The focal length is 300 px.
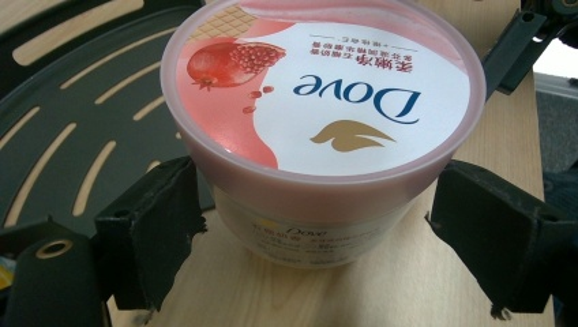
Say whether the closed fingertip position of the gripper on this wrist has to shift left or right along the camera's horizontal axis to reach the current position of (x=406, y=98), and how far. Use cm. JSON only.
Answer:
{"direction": "right", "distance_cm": 1.9}

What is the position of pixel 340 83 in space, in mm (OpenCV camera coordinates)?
(13, -20, 75)

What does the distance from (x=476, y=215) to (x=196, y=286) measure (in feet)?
0.442

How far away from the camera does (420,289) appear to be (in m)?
0.149

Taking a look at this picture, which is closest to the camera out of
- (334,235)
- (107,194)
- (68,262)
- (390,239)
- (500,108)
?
(68,262)

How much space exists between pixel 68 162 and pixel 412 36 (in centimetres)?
22.2

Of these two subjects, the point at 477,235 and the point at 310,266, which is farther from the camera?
the point at 310,266

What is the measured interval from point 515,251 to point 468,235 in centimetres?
1.3

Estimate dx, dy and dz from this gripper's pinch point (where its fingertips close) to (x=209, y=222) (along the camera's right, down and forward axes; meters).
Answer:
(-0.056, 0.027, 0.059)

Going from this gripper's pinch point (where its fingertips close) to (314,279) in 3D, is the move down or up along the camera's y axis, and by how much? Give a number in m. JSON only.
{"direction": "down", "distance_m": 0.053}

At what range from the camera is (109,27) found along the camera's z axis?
0.884 ft

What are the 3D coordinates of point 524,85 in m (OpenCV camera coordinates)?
(0.176, -0.059, 0.220)

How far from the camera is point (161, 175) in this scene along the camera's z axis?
8.1cm

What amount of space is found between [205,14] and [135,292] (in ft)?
0.257

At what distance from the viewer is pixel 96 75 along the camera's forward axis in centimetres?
24.6

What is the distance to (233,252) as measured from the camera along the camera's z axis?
163 millimetres

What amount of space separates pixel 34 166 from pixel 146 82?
9.7 cm

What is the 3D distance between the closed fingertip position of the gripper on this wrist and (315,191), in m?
0.052

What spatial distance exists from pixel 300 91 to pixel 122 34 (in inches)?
10.68

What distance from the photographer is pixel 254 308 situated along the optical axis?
14.8cm

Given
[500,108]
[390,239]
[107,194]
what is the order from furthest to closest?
[500,108] > [107,194] > [390,239]

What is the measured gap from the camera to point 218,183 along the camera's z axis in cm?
7.5

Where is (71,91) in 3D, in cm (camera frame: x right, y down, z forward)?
(-17.6, -5.8, 23.7)

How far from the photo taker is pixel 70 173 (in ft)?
0.640

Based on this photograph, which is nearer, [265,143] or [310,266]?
[265,143]

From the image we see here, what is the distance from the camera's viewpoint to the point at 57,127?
21.7 centimetres

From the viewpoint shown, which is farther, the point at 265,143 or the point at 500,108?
the point at 500,108
